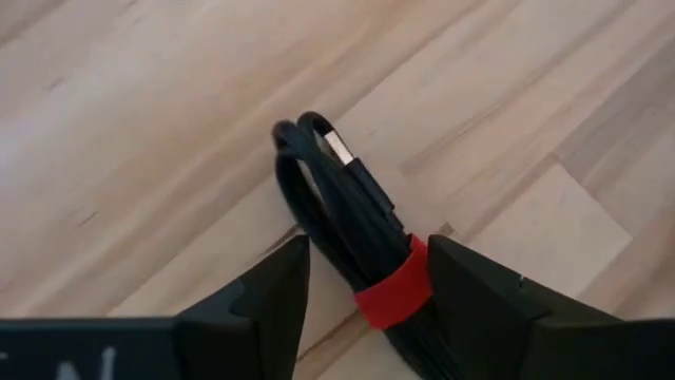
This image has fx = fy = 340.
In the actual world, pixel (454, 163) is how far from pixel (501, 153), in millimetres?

20 mm

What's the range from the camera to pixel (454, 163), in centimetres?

13.5 cm.

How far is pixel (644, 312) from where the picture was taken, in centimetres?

Its depth is about 12.9 cm.

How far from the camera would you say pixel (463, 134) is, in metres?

Its depth is about 0.137 m.

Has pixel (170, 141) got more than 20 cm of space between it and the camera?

no

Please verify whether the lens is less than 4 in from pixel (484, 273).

yes

